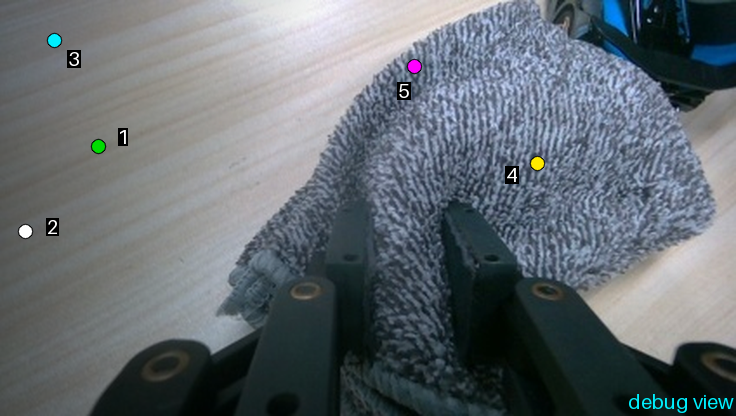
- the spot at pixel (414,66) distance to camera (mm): 102
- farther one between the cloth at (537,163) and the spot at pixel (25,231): spot at pixel (25,231)
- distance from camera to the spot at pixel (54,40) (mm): 148
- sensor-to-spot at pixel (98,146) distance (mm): 135
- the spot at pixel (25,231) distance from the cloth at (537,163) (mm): 160
